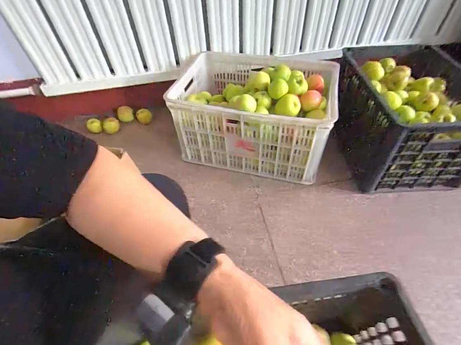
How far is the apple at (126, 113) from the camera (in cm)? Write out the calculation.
Edge pixels: (116, 114), (134, 114)
True span ≈ 8.0 cm
Apparent span = 134 − 116 = 18 px
Focal length ≈ 250 px
Depth = focal length × true span / apparent span = 250 × 8.0 / 18 = 111.1 cm
